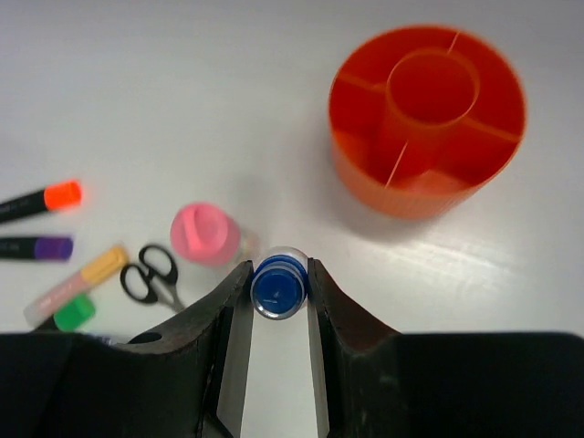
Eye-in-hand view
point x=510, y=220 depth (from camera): 13.2 inches.
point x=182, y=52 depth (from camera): 16.9 inches.
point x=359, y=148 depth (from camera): 14.1 inches.
